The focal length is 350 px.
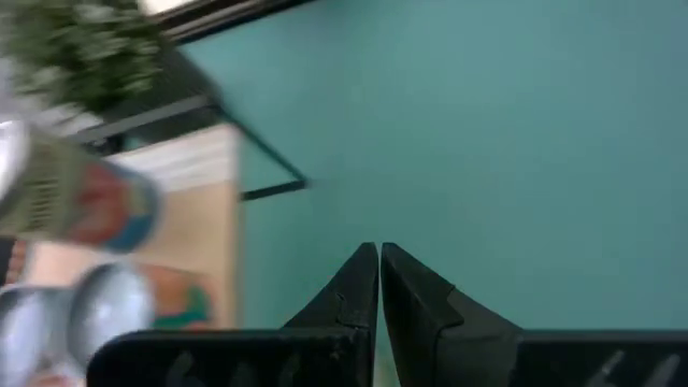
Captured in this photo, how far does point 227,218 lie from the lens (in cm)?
25.1

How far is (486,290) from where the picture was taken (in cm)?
32.1

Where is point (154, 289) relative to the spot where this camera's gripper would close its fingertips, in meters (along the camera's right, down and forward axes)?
(-0.114, 0.031, 0.076)

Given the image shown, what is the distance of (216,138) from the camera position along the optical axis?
278mm

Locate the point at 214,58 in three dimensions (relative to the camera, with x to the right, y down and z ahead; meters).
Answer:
(-0.199, -0.207, 0.520)

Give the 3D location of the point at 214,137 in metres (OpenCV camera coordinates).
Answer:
(-0.106, -0.048, 0.279)

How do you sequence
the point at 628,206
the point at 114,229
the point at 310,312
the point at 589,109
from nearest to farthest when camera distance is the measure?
the point at 310,312
the point at 114,229
the point at 628,206
the point at 589,109

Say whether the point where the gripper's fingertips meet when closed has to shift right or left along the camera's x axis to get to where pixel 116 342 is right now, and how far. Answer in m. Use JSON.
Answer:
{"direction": "left", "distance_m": 0.034}

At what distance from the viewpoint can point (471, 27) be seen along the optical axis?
412 millimetres

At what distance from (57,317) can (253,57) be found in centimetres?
40.1

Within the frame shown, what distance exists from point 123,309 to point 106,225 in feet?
0.203

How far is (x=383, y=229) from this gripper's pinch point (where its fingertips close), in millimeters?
259

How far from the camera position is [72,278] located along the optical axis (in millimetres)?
274

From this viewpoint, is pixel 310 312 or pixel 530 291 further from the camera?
pixel 530 291

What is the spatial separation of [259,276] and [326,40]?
12.56 inches

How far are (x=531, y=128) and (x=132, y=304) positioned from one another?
0.373 meters

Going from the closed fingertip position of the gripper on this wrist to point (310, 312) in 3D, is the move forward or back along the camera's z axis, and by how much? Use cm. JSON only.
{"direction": "back", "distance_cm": 4.6}

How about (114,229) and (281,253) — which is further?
(281,253)

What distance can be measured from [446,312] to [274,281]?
0.342 metres

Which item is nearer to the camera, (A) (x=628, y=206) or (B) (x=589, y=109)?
(A) (x=628, y=206)

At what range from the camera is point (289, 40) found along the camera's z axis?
0.488 m

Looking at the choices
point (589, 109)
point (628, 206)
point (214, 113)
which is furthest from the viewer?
point (214, 113)

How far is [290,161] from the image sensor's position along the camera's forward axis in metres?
0.425

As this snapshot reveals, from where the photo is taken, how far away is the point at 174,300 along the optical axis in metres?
0.192

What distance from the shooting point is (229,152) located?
0.270 meters

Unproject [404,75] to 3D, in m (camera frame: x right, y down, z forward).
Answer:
(0.069, -0.145, 0.418)

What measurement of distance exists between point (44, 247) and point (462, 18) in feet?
1.615
